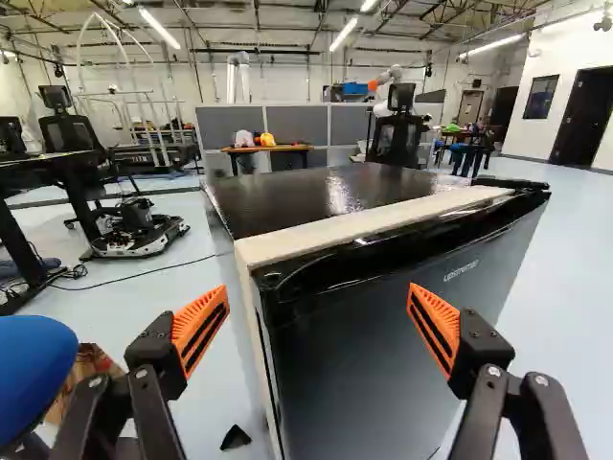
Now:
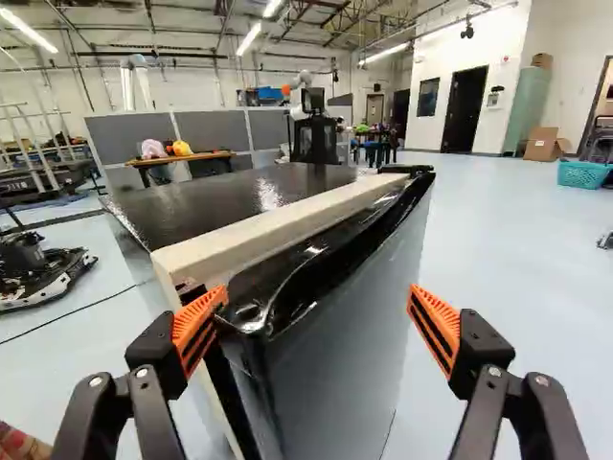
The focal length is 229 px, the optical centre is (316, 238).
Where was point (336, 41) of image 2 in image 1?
[435, 33]
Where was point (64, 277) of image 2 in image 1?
[163, 238]
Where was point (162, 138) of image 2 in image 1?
[253, 129]
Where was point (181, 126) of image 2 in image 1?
[269, 119]
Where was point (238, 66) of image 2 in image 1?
[329, 62]
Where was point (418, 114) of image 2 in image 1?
[524, 116]
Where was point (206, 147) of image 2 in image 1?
[288, 139]
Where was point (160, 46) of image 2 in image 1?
[262, 43]
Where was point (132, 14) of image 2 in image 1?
[242, 14]
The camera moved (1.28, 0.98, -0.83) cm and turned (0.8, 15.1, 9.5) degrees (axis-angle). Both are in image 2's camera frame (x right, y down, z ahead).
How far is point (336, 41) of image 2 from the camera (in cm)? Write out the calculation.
Same point in image 1: (435, 33)
Lens distortion: small
With the camera's turn undone = (435, 33) rotated by (-0.8, -15.1, -9.5) degrees = (335, 43)
Shift in y = 43 - 41 = 2 px, too small to triangulate
Depth by eye ~ 645.8 cm
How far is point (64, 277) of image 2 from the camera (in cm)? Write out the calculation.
Same point in image 1: (163, 238)
Lens distortion: too large to triangulate
Depth by eye ~ 145.8 cm
